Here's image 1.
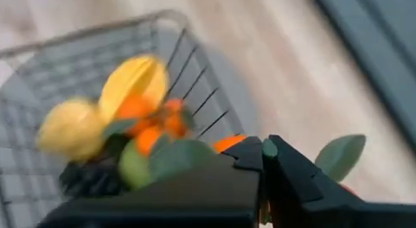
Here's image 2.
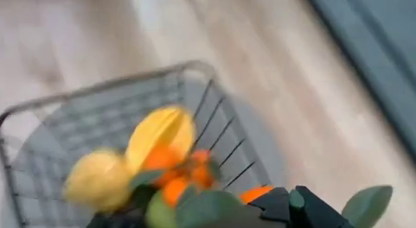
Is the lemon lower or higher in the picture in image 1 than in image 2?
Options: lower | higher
higher
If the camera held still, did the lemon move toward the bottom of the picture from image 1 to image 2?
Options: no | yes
yes
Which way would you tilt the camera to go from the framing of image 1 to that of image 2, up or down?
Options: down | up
up
